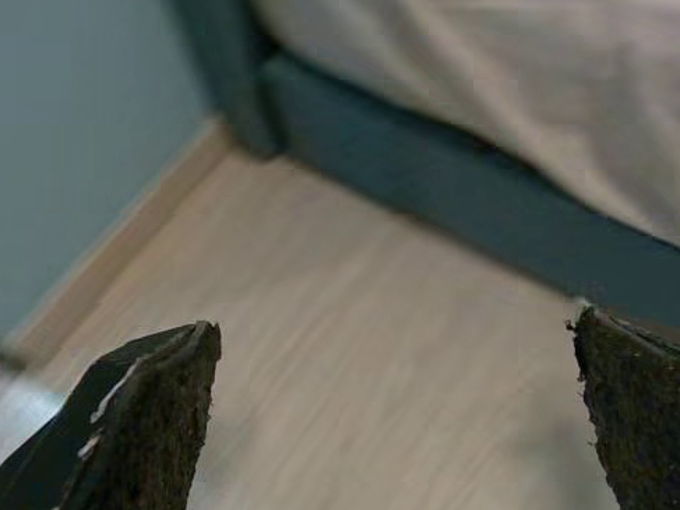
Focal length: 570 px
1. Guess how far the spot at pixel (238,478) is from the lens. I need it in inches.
26.5 in
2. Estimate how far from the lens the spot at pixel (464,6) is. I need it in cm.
50.9 cm
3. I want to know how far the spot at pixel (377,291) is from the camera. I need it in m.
0.781 m
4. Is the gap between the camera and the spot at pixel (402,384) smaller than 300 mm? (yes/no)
No
